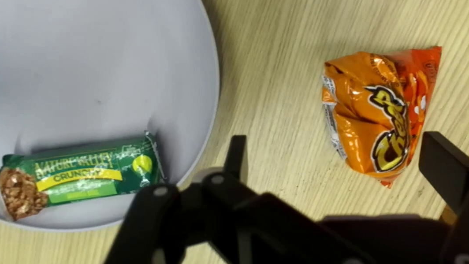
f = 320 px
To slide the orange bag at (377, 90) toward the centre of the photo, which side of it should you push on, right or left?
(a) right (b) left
a
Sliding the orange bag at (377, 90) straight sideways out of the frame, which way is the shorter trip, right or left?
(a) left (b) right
b
